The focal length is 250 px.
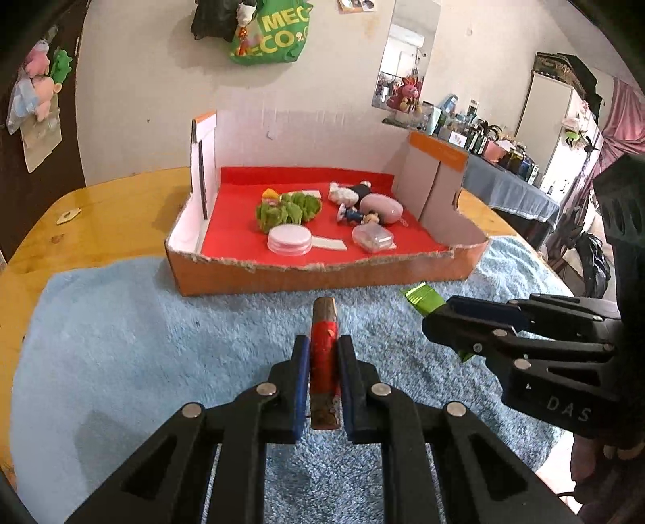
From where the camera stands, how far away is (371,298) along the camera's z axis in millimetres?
196

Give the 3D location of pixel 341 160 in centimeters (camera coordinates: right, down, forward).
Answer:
(2.5, -16.8, 31.8)

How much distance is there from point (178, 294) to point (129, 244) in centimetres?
11.8

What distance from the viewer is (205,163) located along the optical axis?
0.716 feet

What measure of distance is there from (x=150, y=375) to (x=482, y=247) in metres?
0.280

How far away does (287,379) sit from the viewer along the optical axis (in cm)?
8.6

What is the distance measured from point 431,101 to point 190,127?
137.7 centimetres

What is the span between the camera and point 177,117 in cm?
89.9

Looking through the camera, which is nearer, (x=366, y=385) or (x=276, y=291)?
(x=366, y=385)

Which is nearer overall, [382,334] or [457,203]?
[382,334]

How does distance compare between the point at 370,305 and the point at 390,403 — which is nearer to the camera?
the point at 390,403

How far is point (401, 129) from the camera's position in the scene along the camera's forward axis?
295 mm

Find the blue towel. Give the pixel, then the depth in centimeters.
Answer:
(141, 343), 13.0 centimeters

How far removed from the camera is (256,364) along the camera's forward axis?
0.141 metres

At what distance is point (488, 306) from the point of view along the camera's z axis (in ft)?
0.411

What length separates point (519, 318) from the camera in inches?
4.38

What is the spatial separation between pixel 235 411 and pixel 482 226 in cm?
46.1

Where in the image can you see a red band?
(323, 355)

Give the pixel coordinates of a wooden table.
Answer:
(101, 218)

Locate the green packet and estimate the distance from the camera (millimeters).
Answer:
(419,298), 144 millimeters

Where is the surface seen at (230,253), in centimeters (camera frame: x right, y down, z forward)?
(-8.0, -2.3, 20.3)

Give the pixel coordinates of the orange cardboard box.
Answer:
(323, 278)
